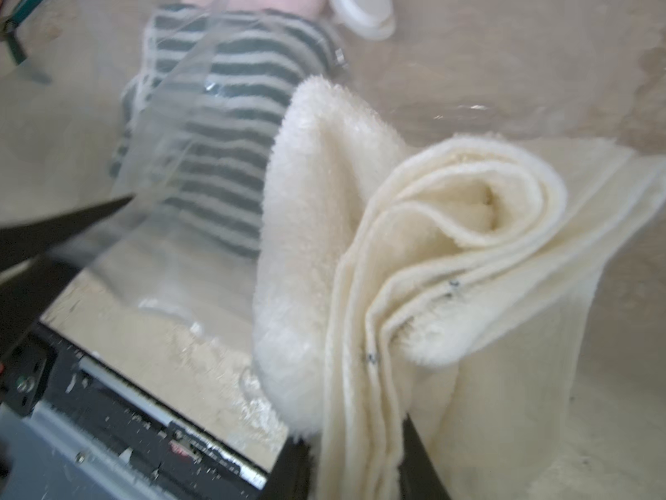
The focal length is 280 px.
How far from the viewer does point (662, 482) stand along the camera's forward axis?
161 mm

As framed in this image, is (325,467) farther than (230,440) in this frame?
No

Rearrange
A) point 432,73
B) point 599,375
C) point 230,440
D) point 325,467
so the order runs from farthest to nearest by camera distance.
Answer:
point 230,440 → point 432,73 → point 599,375 → point 325,467

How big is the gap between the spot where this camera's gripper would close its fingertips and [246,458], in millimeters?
211

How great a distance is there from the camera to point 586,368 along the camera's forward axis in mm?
178

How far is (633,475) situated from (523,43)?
0.29 metres

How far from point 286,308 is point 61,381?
39.0 cm

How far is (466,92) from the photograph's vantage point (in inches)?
8.54

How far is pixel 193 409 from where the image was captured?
0.27 meters

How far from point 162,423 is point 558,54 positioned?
44.8 centimetres

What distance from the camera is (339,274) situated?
0.254 feet

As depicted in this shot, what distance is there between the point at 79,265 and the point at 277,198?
7.7 centimetres

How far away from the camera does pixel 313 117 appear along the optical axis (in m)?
0.11

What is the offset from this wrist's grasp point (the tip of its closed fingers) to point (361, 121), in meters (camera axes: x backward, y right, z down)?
(-0.011, 0.005, -0.096)

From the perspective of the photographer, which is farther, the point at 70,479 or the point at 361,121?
the point at 70,479

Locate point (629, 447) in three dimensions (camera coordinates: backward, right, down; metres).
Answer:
(-0.168, 0.190, 0.118)

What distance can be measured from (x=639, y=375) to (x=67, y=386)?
20.01 inches

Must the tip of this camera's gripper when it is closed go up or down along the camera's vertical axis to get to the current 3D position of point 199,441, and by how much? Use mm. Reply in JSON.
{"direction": "down", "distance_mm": 113}

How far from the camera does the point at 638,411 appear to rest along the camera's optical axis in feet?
0.55

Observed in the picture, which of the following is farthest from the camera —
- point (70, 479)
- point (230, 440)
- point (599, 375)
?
point (70, 479)

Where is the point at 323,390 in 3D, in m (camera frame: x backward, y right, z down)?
(-0.070, -0.002, 0.032)

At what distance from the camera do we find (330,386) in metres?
0.07

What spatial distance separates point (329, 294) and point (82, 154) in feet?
1.36

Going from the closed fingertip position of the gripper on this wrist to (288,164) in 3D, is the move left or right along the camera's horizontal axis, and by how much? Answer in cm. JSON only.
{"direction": "left", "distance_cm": 2.2}

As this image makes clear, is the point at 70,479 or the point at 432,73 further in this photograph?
the point at 70,479

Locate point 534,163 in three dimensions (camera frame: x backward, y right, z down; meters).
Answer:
(-0.073, 0.055, -0.022)

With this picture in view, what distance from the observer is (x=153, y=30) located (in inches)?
10.25
